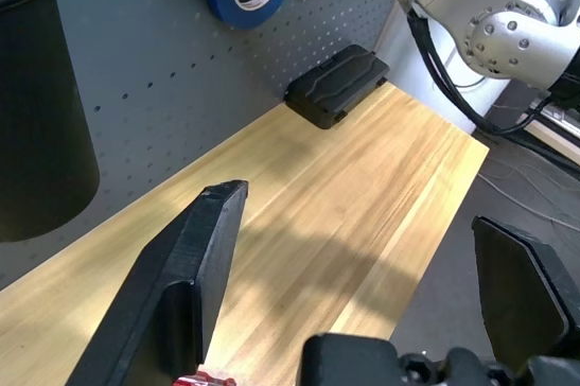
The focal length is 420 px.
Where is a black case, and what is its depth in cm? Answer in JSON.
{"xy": [323, 94], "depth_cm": 59.2}
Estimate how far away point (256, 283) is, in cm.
41.9
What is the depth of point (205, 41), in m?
0.367
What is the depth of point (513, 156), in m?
1.930
